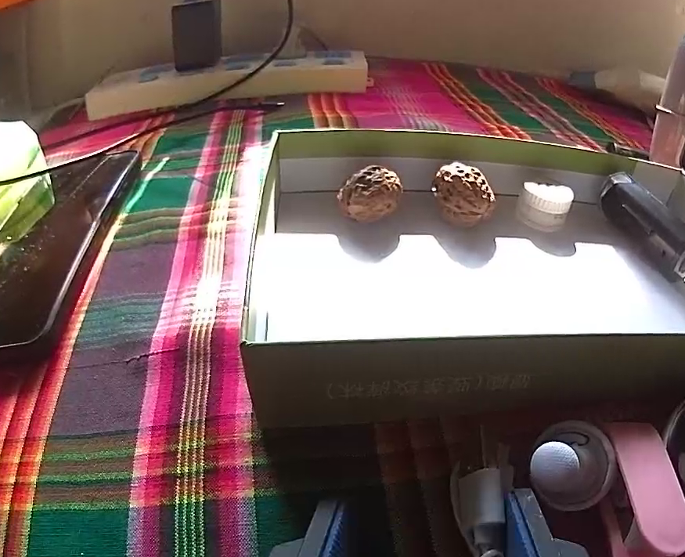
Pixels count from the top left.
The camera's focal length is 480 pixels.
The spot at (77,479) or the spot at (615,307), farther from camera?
The spot at (615,307)
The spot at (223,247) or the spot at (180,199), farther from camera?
The spot at (180,199)
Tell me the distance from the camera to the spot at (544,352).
About 12.4 centimeters
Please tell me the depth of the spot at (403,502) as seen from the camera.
About 12.1 centimeters
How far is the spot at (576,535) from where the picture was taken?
About 10.9 centimeters
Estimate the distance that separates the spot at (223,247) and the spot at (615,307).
About 17.6 centimeters
